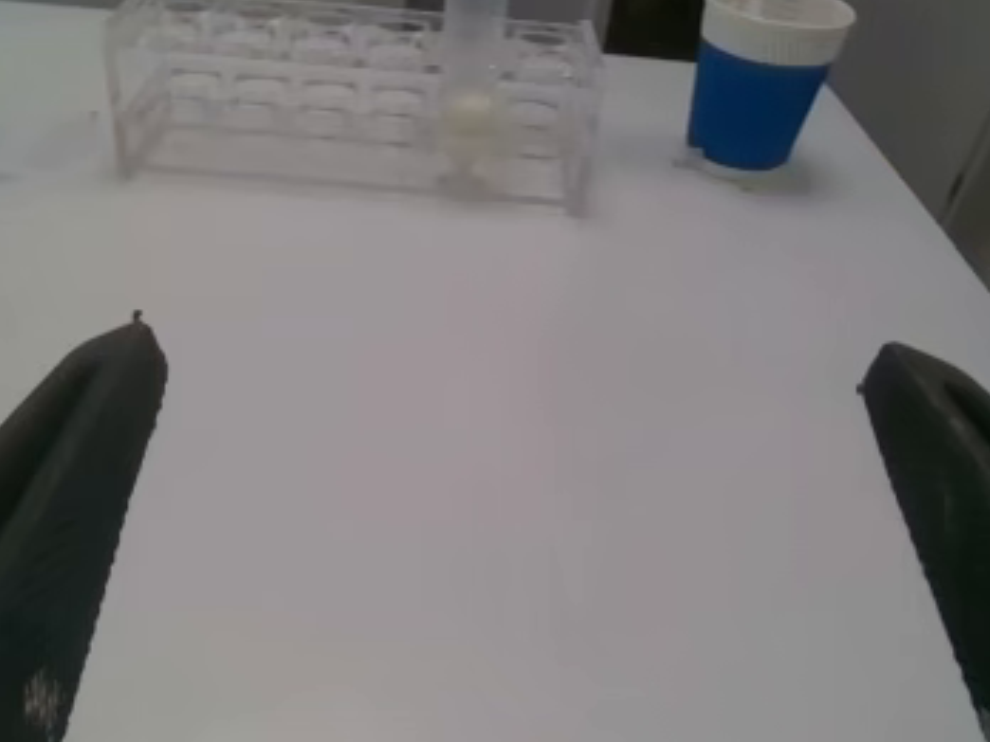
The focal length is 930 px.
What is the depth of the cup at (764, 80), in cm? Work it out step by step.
Real size ≈ 6.3 cm
Opposite edges: (698, 71), (819, 88)
Size in pixels = √((819 − 698)² + (88 − 71)²) = 122 px
Distance = focal length × real size ÷ size in pixels = 930 × 6.3 ÷ 122 = 48.0 cm
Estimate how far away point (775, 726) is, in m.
0.258
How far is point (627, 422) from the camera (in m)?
0.352
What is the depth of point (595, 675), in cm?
26.6
